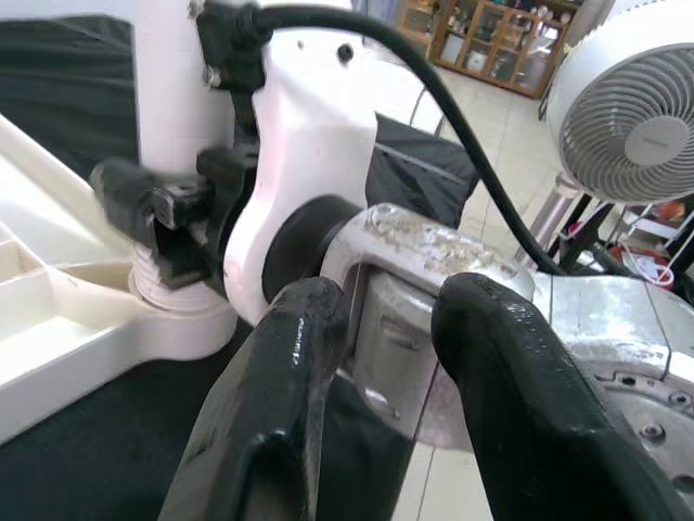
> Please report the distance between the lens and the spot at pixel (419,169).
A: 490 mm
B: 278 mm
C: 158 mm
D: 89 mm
A: 490 mm
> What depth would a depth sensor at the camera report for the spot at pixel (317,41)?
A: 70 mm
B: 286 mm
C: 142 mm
C: 142 mm
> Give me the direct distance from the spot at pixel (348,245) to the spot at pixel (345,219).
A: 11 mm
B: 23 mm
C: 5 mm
B: 23 mm
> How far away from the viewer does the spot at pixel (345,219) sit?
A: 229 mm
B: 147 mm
B: 147 mm
